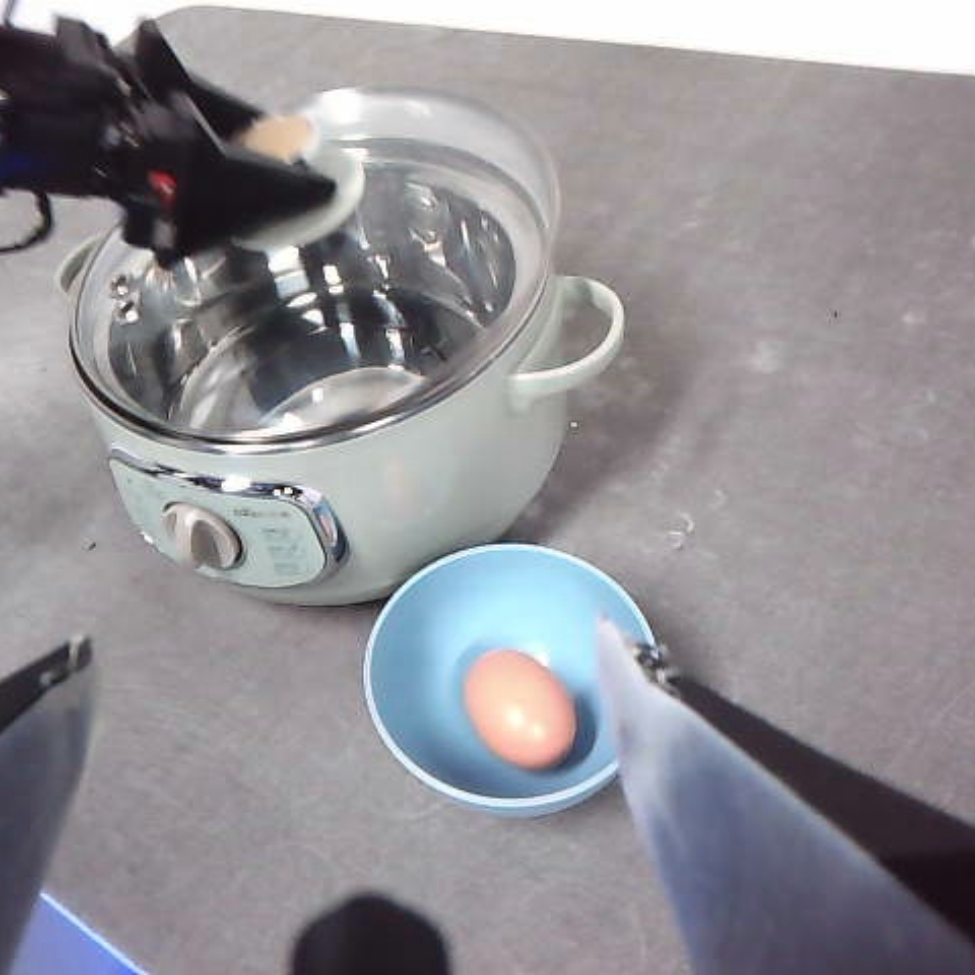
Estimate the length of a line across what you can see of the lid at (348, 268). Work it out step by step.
Physical size ≈ 23.4 cm
Endpoints: (123, 417), (534, 145)
Apparent size = √((534 - 123)² + (417 - 145)²) = 493 px
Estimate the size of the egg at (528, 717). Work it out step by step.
Physical size ≈ 5.4 cm
Endpoints: (474, 663), (566, 755)
Apparent size = √((566 - 474)² + (755 - 663)²) = 130 px
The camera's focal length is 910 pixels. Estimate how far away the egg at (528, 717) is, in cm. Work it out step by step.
Distance = focal length × physical size / apparent size = 910 × 5.4 / 130 = 37.8 cm
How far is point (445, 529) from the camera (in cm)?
42.2
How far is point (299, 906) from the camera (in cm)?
38.2
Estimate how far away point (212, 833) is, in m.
0.409
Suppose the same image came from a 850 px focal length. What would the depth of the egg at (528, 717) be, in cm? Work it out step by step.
Distance = focal length × physical size / apparent size = 850 × 5.4 / 130 = 35.3 cm
